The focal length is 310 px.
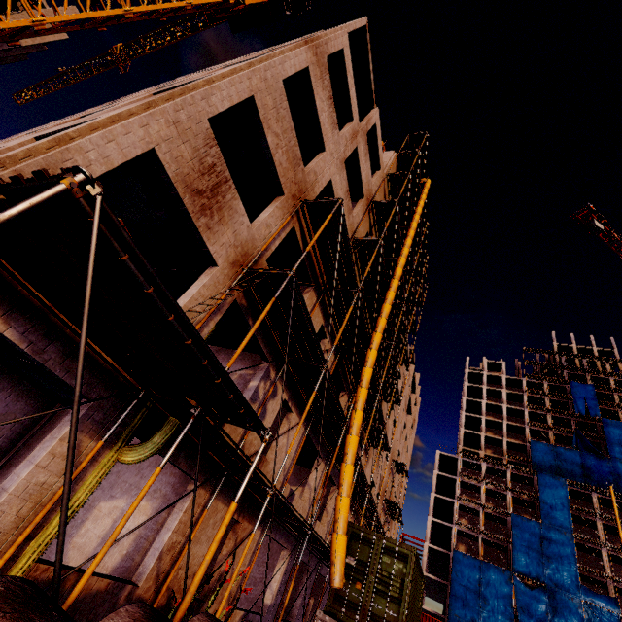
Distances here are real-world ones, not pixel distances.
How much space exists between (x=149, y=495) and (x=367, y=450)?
62.8 feet

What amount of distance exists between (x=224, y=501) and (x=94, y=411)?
5.38 m

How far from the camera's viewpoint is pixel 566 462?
57344mm

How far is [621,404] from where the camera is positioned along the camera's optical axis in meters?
62.1

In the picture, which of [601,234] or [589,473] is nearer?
[589,473]

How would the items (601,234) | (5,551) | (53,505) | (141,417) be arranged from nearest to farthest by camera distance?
(5,551), (53,505), (141,417), (601,234)

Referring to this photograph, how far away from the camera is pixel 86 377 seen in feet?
17.7

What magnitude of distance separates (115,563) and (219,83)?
39.2 ft

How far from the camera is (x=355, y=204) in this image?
61.4 feet

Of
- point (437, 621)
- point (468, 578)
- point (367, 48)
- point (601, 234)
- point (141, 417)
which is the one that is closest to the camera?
point (141, 417)

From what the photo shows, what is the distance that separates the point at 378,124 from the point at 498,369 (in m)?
78.6

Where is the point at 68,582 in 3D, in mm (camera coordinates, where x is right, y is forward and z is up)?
(-4258, 5461, -4770)

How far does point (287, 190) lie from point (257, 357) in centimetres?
598

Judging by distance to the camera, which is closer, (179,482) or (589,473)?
(179,482)

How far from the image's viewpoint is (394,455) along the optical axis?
3641 centimetres

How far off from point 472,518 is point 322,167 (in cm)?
6789

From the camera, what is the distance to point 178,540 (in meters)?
7.66

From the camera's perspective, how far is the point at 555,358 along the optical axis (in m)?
78.4

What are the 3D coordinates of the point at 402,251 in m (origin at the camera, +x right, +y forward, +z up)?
(5.47, 18.53, 3.56)

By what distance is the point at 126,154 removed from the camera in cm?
568

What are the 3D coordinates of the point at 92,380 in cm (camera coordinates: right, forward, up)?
(-387, 551, -123)

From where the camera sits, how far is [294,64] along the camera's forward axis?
1030 cm

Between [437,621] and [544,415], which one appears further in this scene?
[544,415]
